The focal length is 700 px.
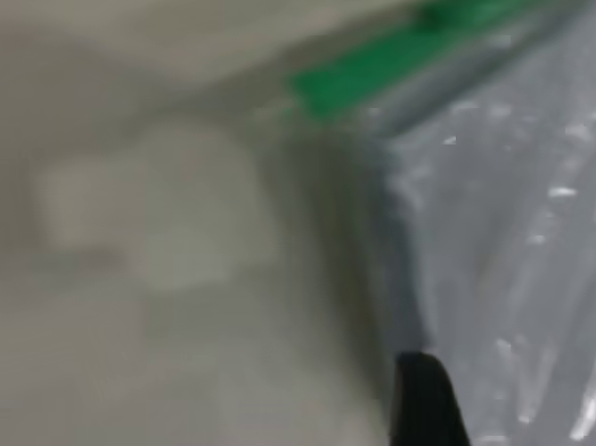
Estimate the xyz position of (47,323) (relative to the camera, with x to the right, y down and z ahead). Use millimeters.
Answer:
(-52, 21, 146)

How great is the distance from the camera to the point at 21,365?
145 mm

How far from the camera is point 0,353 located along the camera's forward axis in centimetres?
14.3

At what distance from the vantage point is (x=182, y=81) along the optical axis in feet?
0.516

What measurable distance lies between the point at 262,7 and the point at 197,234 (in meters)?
0.056

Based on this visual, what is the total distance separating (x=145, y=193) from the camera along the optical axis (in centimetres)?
15.5

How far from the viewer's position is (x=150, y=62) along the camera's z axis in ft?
0.503

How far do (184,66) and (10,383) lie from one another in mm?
77

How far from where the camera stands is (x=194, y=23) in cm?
15.8

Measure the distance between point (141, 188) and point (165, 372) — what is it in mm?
43

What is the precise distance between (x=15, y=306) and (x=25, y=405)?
21 mm

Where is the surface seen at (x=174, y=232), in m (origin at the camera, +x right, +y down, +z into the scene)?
(-0.028, 0.002, 0.159)

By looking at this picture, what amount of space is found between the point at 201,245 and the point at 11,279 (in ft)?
0.134

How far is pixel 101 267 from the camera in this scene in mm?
152

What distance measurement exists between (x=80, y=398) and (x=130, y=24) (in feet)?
0.267

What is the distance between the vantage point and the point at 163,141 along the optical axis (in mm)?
155

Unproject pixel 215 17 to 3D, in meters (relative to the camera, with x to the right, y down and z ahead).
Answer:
(-0.019, -0.047, 0.161)

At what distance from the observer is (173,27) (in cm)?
15.6
